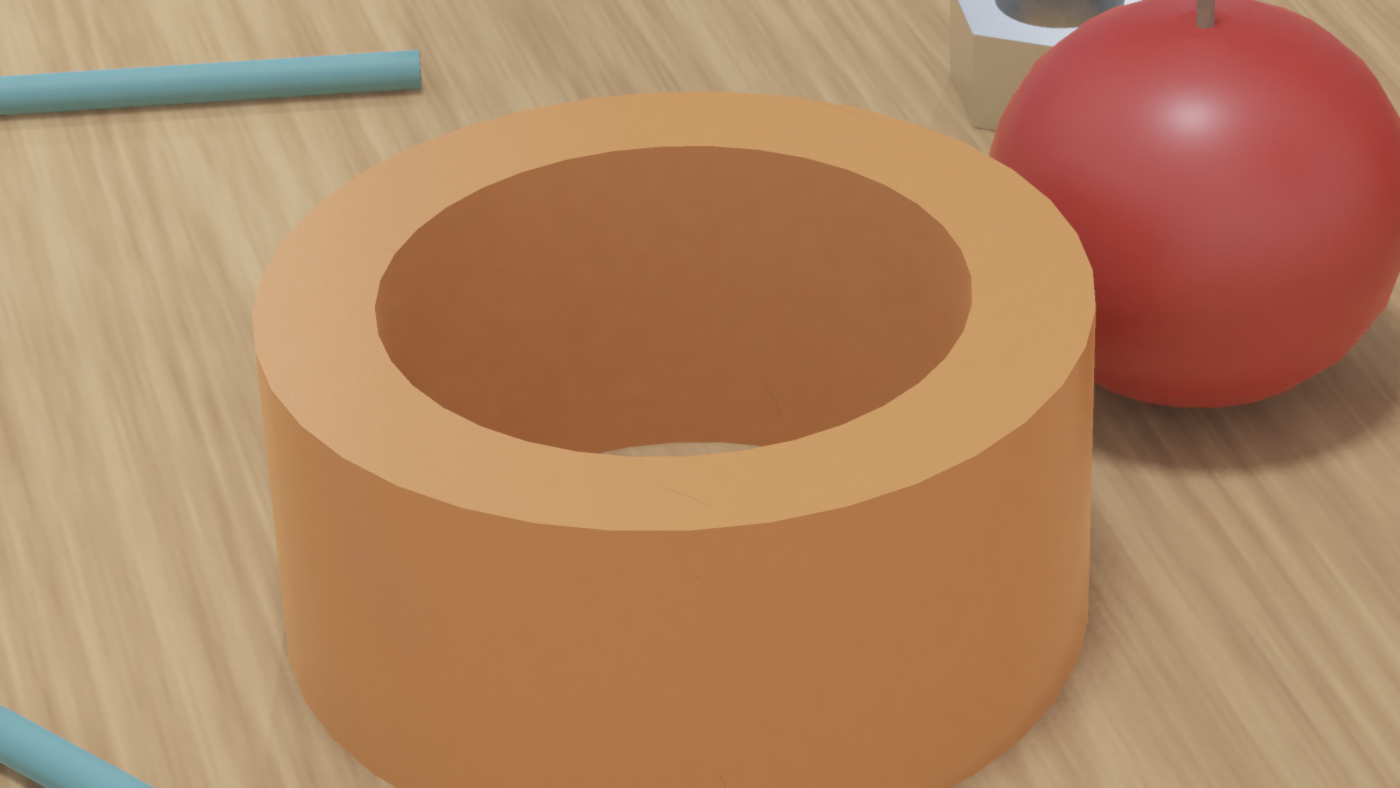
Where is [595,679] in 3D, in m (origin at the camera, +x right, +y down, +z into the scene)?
(-0.012, 0.034, 0.474)

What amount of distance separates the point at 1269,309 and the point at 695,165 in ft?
0.262

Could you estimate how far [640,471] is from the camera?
0.472 metres

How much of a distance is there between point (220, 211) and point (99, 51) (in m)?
0.061

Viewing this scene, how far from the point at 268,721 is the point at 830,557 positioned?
0.087 metres

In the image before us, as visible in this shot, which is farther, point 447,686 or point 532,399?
point 532,399

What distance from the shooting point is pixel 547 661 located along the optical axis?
1.555 feet

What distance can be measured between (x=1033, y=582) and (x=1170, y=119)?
76 mm

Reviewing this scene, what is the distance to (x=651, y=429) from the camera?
0.562 meters

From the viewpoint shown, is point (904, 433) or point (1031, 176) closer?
point (904, 433)

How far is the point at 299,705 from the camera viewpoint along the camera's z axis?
515 mm

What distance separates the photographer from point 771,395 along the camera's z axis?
55.7 cm

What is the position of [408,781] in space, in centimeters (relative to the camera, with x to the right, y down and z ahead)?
(-3.6, 4.8, 49.7)

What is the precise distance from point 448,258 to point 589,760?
0.268 feet

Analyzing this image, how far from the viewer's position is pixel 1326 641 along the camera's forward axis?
0.519 meters

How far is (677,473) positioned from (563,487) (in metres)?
0.014

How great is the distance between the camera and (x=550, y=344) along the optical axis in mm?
549

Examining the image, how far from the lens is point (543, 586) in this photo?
46.8cm

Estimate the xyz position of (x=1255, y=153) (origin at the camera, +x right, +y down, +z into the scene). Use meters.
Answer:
(0.074, -0.032, 0.533)

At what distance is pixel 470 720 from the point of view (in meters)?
0.484
